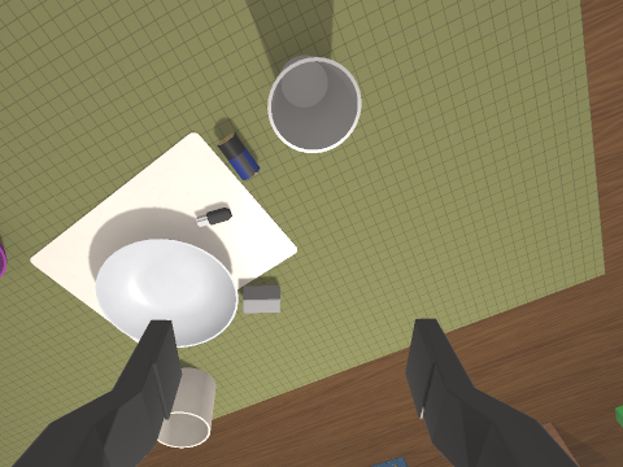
Between the mug at (191, 402) and the plug at (214, 217), what's closest to the camera?
A: the mug
B: the plug
Answer: B: the plug
quick check: the cup at (313, 104) or the bowl at (168, 291) closer to cam?
A: the bowl
B: the cup
Answer: B: the cup
What's the range from the camera to the block at (261, 299)?
A: 12 inches
B: 22 inches
C: 7 inches
Answer: B: 22 inches
Would the battery at (238, 156) be more than 8.6 inches from the camera in this shot?
A: No
B: Yes
Answer: B: Yes
For the log: distance between the bowl at (168, 291) and the cup at (313, 104)?
A: 21 inches
B: 35 inches
C: 13 inches
D: 8 inches
Answer: C: 13 inches
how far between the block at (261, 299) and the mug at (191, 402)
A: 8 inches
B: 6 inches
Answer: A: 8 inches
Farther one, the surface at (5, 51) or the surface at (591, 444)?
A: the surface at (5, 51)
B: the surface at (591, 444)
Answer: B: the surface at (591, 444)
